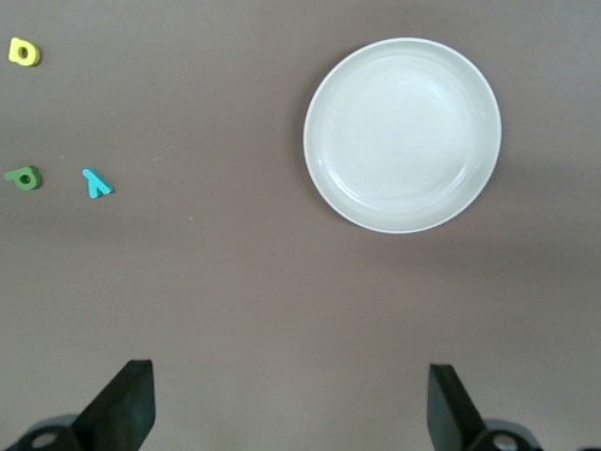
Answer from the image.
**Question:** what is distance of point (225, 265) to the camera
**Answer:** Around 54.6 centimetres

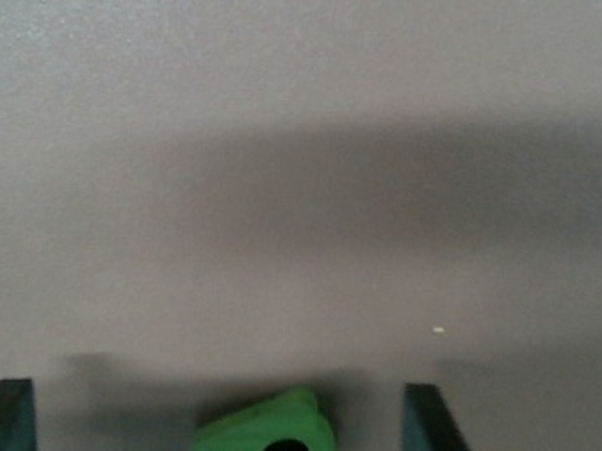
**Question:** what is distance of point (360, 148) to the camera
**Answer:** Around 15.7 centimetres

